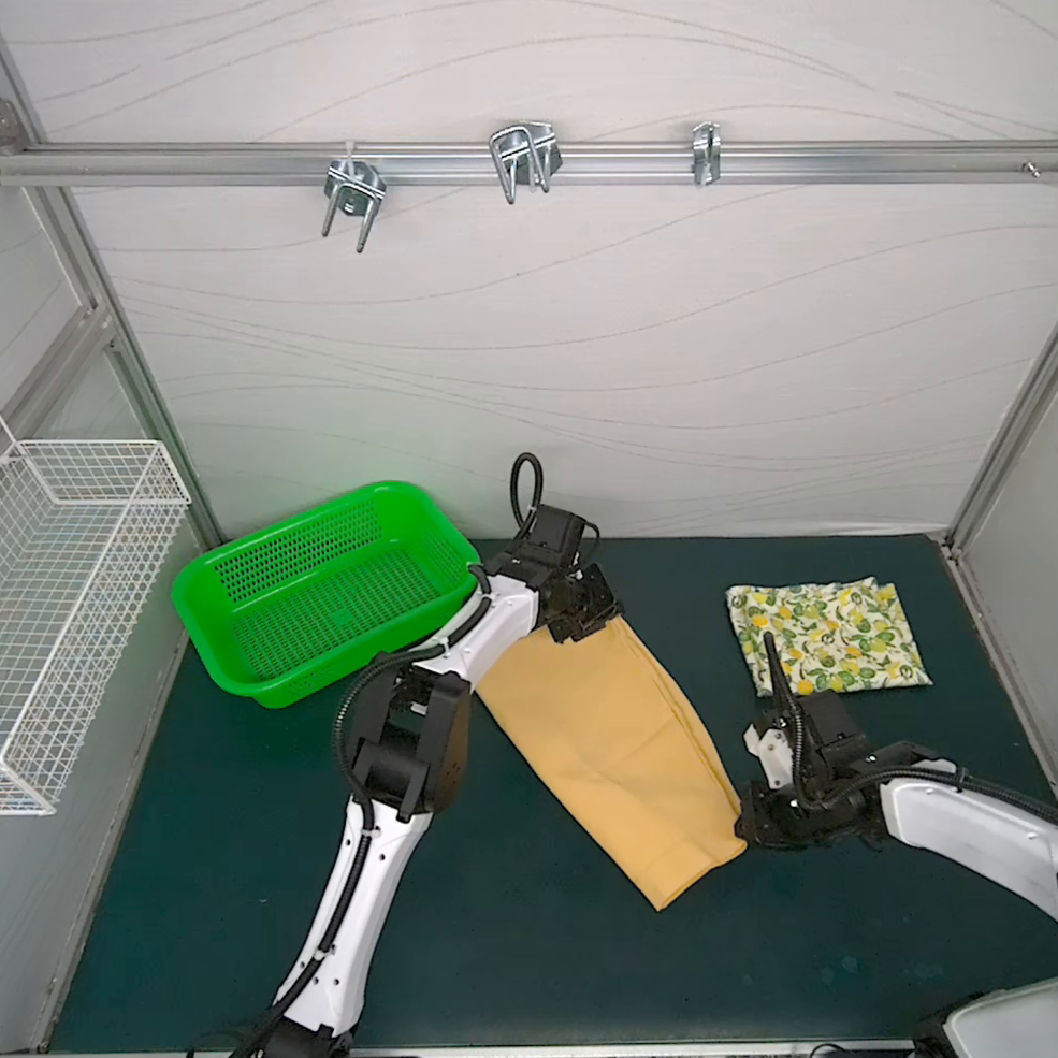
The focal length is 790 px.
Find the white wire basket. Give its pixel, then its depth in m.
(24, 584), 0.756 m
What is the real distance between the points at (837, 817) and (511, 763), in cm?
42.3
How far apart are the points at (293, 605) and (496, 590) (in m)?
0.474
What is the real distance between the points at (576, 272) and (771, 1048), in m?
0.878
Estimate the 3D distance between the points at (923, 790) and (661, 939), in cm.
36.7
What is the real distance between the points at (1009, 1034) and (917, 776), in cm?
20.1
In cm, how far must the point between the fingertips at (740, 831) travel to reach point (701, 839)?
4.9
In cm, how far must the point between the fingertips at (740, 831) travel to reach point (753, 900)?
7.5
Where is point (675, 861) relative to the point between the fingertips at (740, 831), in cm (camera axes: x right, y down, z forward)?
-8.0, 2.7, -2.6
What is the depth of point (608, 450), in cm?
115.8
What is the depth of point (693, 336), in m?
1.002
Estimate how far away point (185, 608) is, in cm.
103.7
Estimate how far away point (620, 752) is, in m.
0.992
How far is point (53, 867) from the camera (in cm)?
86.9
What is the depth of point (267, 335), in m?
0.998
